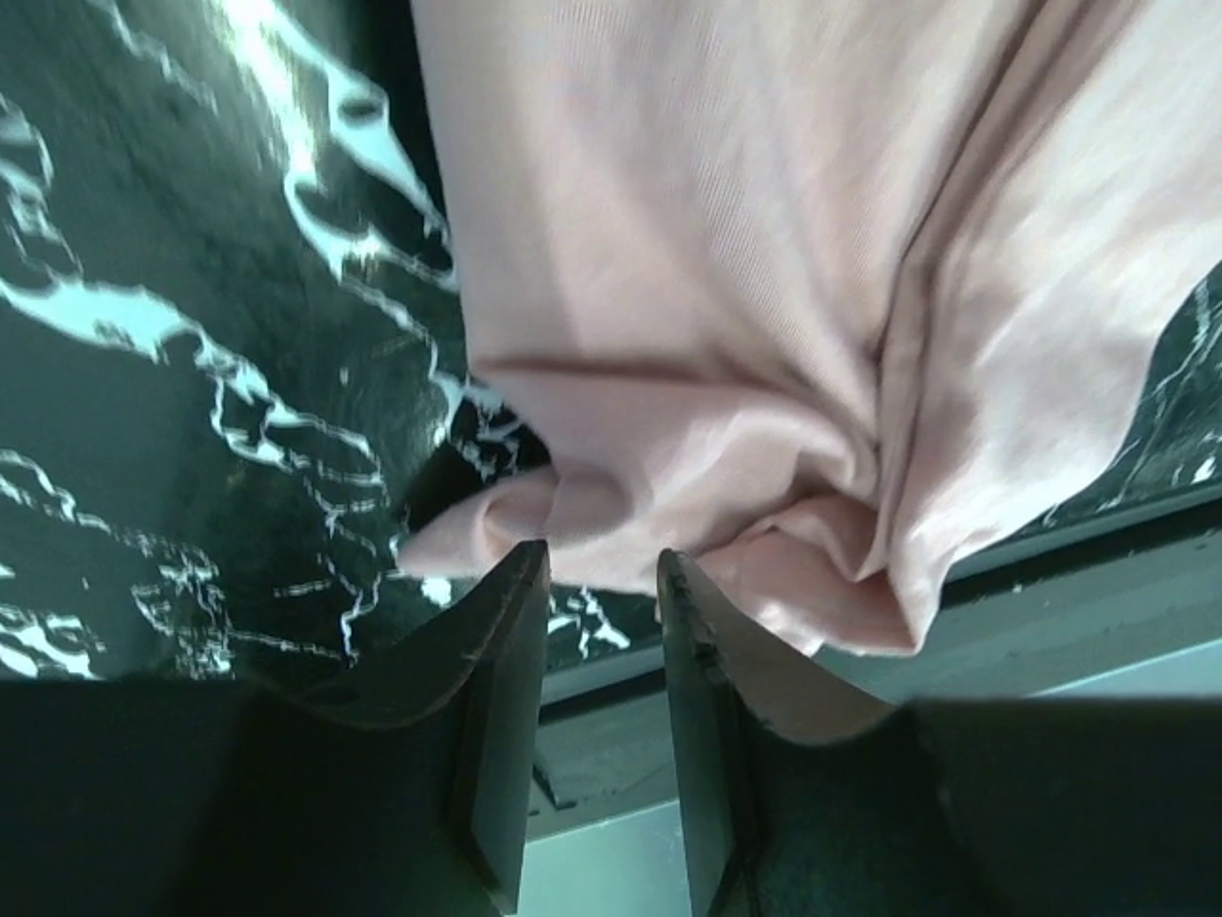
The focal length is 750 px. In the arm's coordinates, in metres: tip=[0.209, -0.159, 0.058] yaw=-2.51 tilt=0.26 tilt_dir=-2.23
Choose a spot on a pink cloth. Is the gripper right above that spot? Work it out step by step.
Pink cloth: at (825, 272)
Spot straight below the gripper: (582, 487)
Offset right in the picture ≈ 0.055 m
Offset up in the picture ≈ 0.039 m
Picture right, in the arm's axes = (cos(yaw), sin(yaw)) = (cos(-2.51), sin(-2.51)) = (-0.807, -0.590)
Picture up, in the arm's axes = (-sin(yaw), cos(yaw)) = (0.590, -0.807)
Move = offset right × picture right + offset up × picture up = 0.055 × (-0.807, -0.590) + 0.039 × (0.590, -0.807) = (-0.021, -0.064) m
Goal = tip + move = (0.209, -0.159) + (-0.021, -0.064) = (0.188, -0.223) m
Length of the move = √((-0.021)² + (-0.064)²) = 0.067 m
Lined up (within 0.02 m)? 0.067 ≥ 0.02, so no
